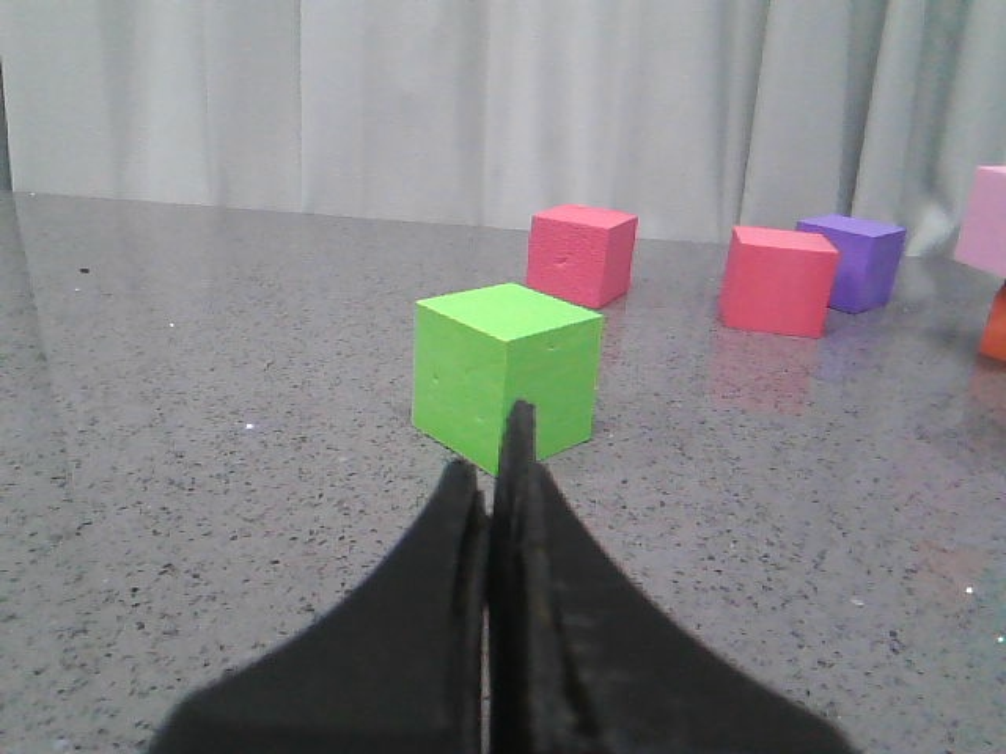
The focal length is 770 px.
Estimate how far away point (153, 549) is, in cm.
26.4
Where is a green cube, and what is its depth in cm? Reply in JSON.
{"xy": [497, 344], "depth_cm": 30.4}
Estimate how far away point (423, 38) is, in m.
0.730
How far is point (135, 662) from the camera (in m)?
0.217
